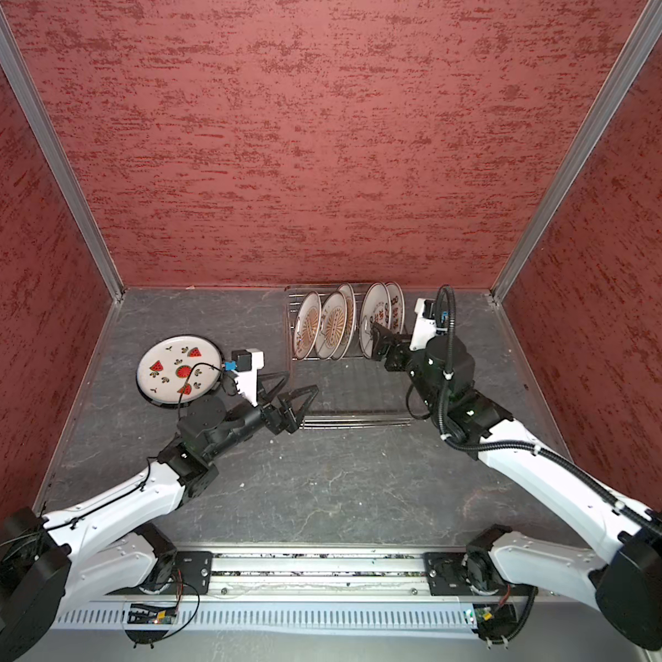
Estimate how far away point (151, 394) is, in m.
0.966
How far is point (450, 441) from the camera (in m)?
0.574
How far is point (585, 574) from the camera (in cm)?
48.0
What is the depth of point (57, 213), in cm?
97.7
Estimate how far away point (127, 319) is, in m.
1.174
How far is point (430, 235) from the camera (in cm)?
112.5
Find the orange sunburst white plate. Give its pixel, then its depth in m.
(306, 329), 1.090 m
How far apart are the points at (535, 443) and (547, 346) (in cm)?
65.9
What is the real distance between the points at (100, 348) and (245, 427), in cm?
69.6
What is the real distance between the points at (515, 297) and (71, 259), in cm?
127.1
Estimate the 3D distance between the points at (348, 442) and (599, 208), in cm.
77.0
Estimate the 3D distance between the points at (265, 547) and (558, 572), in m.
0.503
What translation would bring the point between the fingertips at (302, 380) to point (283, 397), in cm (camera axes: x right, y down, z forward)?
-3.3, 1.5, -9.4
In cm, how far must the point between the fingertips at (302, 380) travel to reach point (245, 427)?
13.9
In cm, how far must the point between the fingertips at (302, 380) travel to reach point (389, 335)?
17.6
